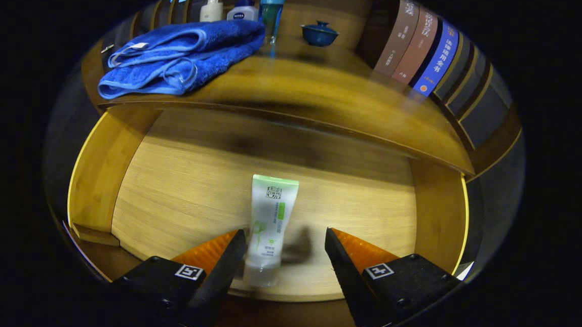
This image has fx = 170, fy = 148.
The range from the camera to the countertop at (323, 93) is 0.133 m.
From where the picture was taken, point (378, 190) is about 0.222 m away.
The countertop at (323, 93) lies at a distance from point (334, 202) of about 0.151 m.
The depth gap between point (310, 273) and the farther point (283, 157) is 0.067 m.
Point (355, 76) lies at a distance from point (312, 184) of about 0.170 m.
